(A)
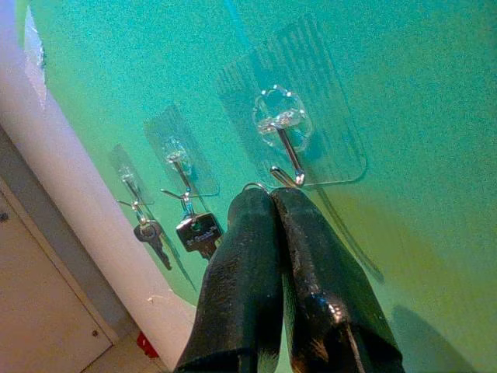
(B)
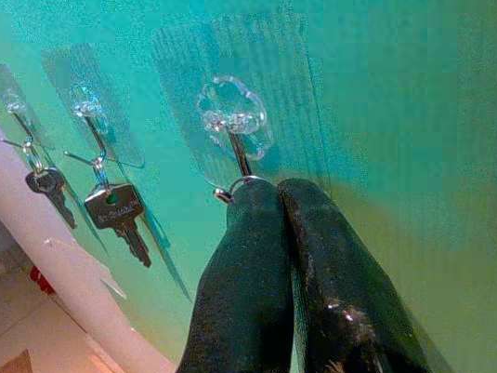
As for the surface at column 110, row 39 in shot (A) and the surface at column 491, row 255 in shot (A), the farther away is the surface at column 110, row 39 in shot (A).
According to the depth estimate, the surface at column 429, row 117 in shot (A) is 0.084 metres from the camera.
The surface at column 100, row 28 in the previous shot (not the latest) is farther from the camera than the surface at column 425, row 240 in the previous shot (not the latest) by 0.078 metres.
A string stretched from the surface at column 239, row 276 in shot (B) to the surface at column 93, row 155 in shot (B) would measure 0.159 metres.
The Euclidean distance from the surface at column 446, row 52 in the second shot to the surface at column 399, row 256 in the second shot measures 0.057 metres.
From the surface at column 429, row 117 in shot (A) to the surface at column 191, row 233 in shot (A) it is 0.149 metres.
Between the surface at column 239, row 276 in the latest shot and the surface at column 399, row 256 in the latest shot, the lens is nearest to the surface at column 239, row 276 in the latest shot.
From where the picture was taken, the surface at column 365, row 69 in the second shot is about 0.077 metres away.
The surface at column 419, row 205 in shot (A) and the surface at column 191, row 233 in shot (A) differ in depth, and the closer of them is the surface at column 419, row 205 in shot (A).
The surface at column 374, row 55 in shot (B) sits 0.074 metres from the camera.
